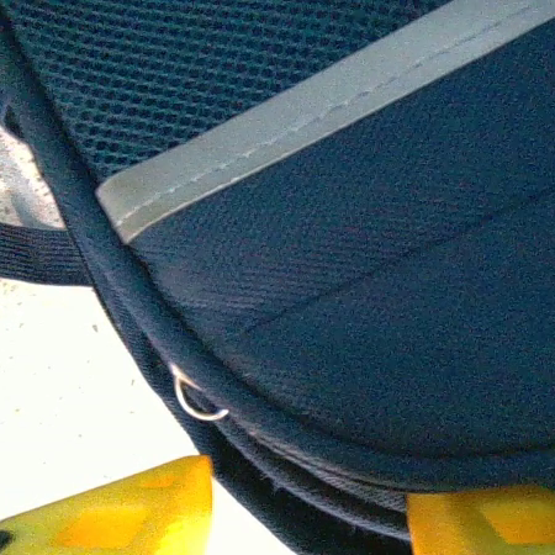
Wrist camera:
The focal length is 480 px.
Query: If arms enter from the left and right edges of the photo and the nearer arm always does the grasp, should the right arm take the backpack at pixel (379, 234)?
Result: Yes.
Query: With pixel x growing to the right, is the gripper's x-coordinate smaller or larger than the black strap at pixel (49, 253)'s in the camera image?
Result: Larger.
